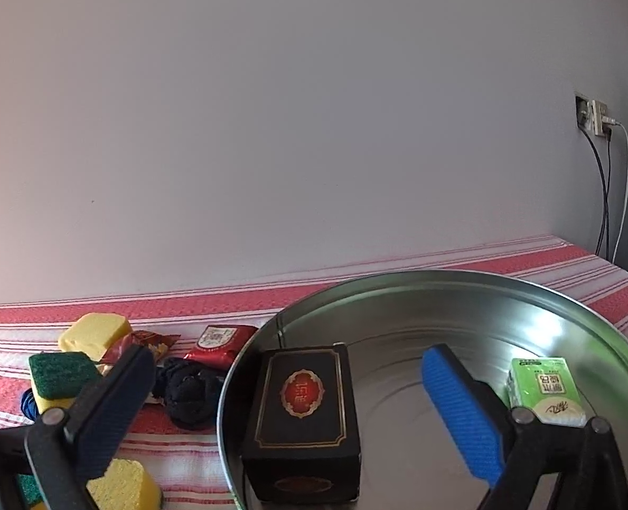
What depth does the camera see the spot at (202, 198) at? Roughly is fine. The spot at (202, 198) lies at roughly 38 centimeters from the camera.
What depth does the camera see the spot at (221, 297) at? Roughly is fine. The spot at (221, 297) lies at roughly 37 centimeters from the camera.
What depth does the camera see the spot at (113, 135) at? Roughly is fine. The spot at (113, 135) lies at roughly 32 centimeters from the camera.
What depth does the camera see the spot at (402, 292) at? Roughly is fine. The spot at (402, 292) lies at roughly 26 centimeters from the camera.
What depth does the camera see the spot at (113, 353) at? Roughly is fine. The spot at (113, 353) lies at roughly 22 centimeters from the camera.
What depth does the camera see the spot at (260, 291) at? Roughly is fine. The spot at (260, 291) lies at roughly 38 centimeters from the camera.
